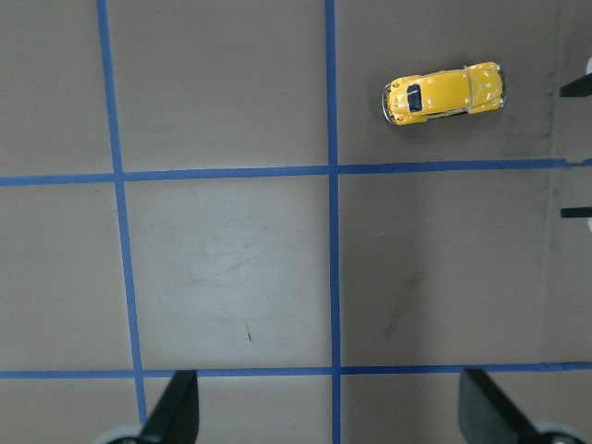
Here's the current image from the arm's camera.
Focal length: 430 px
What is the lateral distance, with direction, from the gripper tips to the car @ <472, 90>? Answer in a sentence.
The horizontal offset in the image from the tool tip to the car @ <472, 90> is 15.5 centimeters right.
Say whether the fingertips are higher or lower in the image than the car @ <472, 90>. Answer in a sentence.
In the image, the fingertips appear lower than the car @ <472, 90>.
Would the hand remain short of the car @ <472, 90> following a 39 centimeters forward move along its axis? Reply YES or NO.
NO
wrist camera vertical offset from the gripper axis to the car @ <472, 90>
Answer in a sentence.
Relative to where the jaws point in the wrist view, the car @ <472, 90> is 15.9 centimeters up.
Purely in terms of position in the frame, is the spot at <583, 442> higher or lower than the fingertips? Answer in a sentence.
The spot at <583, 442> is lower in the frame.
